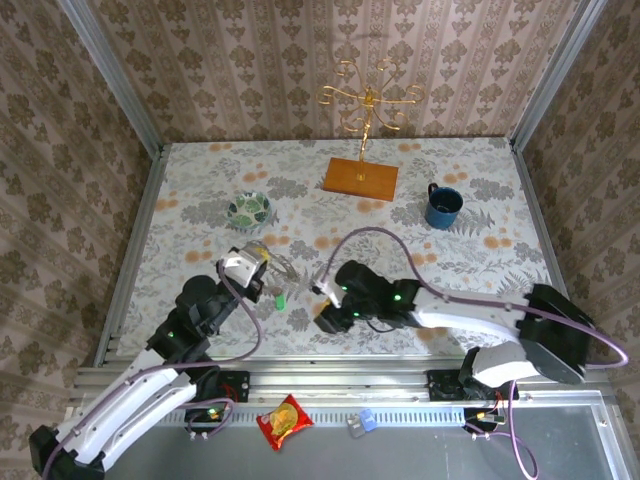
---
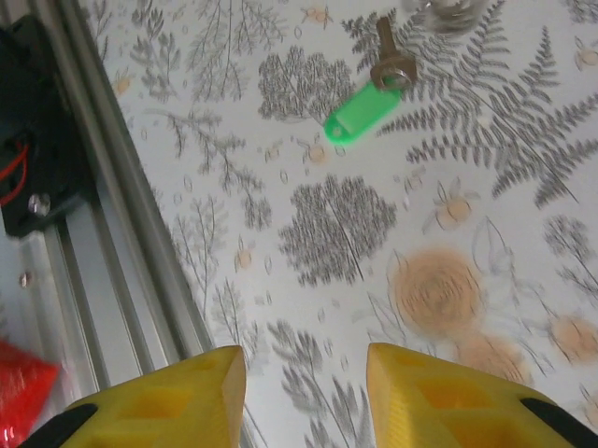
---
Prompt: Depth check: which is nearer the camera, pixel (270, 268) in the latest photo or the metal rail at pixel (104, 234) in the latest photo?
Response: pixel (270, 268) in the latest photo

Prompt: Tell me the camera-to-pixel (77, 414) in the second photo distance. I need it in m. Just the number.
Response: 0.061

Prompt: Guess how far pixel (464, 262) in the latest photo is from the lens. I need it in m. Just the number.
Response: 0.171

